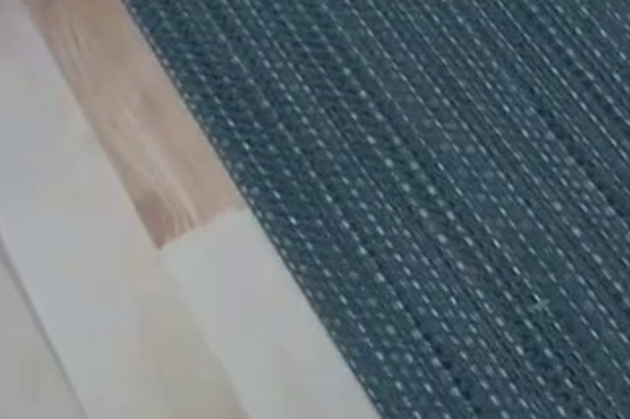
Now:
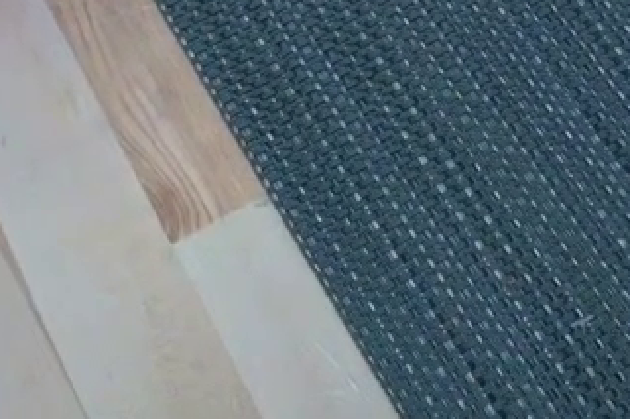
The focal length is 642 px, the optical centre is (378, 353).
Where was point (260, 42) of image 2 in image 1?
[236, 58]
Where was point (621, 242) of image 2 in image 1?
[575, 232]
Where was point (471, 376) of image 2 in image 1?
[437, 361]
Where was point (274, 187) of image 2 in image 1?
[251, 193]
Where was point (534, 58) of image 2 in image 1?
[491, 62]
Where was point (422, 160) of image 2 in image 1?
[387, 162]
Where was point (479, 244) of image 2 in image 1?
[442, 238]
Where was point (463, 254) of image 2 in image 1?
[428, 248]
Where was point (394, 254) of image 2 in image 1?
[363, 250]
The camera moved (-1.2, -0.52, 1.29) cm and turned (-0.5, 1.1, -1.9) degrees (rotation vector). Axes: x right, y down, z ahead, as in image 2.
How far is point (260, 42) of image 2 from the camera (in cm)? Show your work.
Same point in image 1: (236, 58)
Lens distortion: small
Corrected for the turn = (236, 58) rotated by (0.5, -1.1, 1.9) degrees = (232, 45)
Disparity in x = 232 - 260 = -28 px
Pixels from centre = 232 - 378 = -146 px
Depth = (focal length * move right - pixels from centre * move ahead) / disparity = (642 * (-1.2) - (-146) * 1.29) / (-28) = (-770.4 - (-188.34)) / (-28) = -582.06 / (-28) = 20.8 cm
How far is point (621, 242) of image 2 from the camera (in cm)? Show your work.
Same point in image 1: (575, 232)
Lens distortion: small
Corrected for the turn = (575, 232) rotated by (0.5, -1.1, 1.9) degrees = (566, 233)
Disparity in x = 566 - 621 = -55 px
Pixels from centre = 566 - 378 = 188 px
Depth = (focal length * move right - pixels from centre * move ahead) / disparity = (642 * (-1.2) - 188 * 1.29) / (-55) = (-770.4 - 242.52) / (-55) = -1012.92 / (-55) = 18.4 cm
